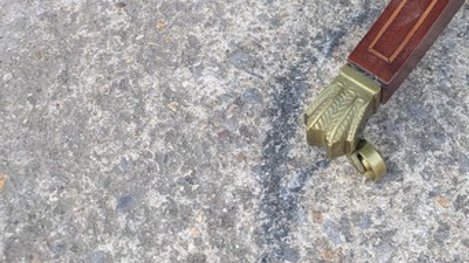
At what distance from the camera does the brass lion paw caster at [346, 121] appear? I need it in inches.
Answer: roughly 33 in
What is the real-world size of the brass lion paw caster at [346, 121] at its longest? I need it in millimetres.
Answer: roughly 68 mm
